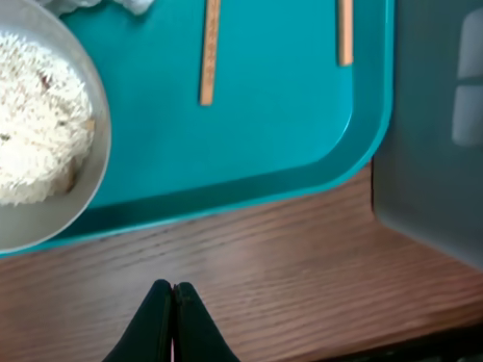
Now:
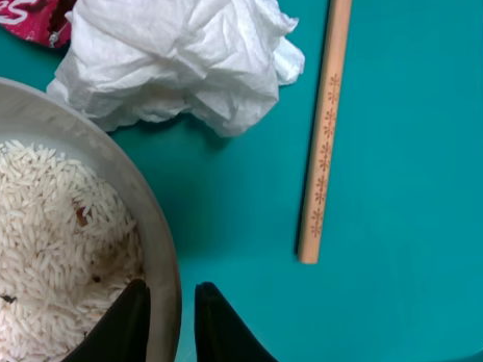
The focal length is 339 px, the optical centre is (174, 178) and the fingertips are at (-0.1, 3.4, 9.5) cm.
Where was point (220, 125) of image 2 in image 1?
[131, 5]
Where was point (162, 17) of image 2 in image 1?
out of view
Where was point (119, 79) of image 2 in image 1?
out of view
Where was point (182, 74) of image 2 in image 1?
out of view
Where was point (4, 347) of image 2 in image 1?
[8, 173]
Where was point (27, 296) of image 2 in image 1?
[17, 136]
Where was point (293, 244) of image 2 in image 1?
[196, 93]
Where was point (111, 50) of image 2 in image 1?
out of view
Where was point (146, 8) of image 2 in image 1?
out of view
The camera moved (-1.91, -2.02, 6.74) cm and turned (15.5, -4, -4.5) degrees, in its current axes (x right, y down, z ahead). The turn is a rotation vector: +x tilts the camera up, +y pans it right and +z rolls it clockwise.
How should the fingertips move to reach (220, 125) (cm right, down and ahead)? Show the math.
Same point in image 1: (131, 5)
Lens distortion: small
Corrected for the turn = (131, 5) rotated by (-15.5, 4, 4.5) degrees = (167, 108)
Parallax in x = 167 − 220 = -53 px
Pixels from centre = 167 − 174 = -7 px
Depth = (focal length × move right − pixels from centre × move ahead) / parallax = (339 × (-1.91) − (-7) × 6.74) / (-53) = (-647.49 − (-47.18)) / (-53) = -600.31 / (-53) = 11.3 cm
Right of the camera = (x − centre x) × depth / focal length = (220 − 174) × 11.3 / 339 = 1.5 cm
Down from the camera = (y − centre y) × depth / focal length = (125 − 178) × 11.3 / 339 = -1.8 cm
From the fingertips = (right, down, depth) − fingertips = (1.5, -1.8, 11.3) − (-0.1, 3.4, 9.5) = (1.6, -5.2, 1.8) cm
Between the fingers? no
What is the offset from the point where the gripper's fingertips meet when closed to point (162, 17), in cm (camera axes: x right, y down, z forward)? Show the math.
Same point in image 1: out of view, so can't triangulate
Depth ≈ 7.8 cm
Right of the camera = (x − centre x) × depth / focal length = (162 − 174) × 7.8 / 339 = -0.3 cm
Down from the camera = (y − centre y) × depth / focal length = (17 − 178) × 7.8 / 339 = -3.7 cm
From the fingertips = (right, down, depth) − fingertips = (-0.3, -3.7, 7.8) − (-0.1, 3.4, 9.5) = (-0.2, -7.1, -1.7) cm
Between the fingers? no
